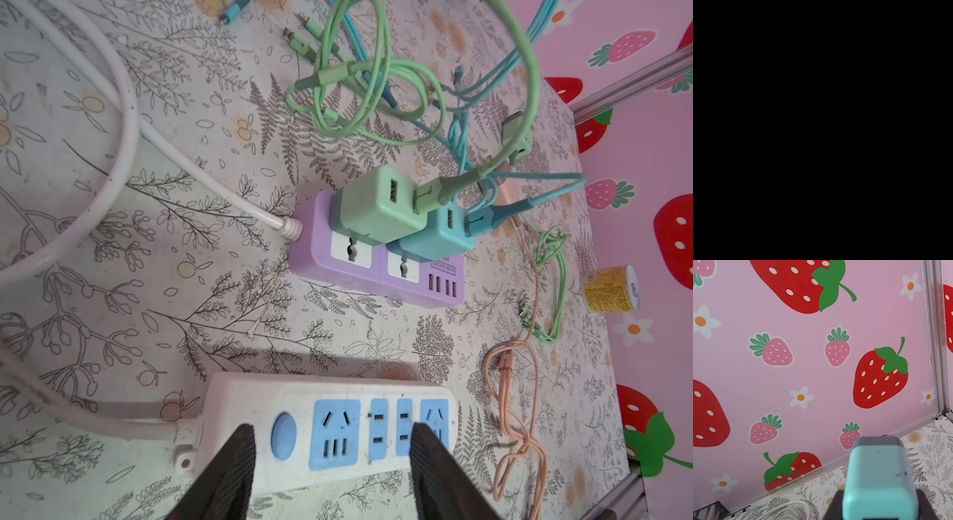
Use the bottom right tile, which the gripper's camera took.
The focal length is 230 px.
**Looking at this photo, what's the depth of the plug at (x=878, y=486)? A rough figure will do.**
8 cm.

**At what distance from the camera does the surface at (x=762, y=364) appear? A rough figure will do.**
58 cm.

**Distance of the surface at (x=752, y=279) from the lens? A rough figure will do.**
50 cm.

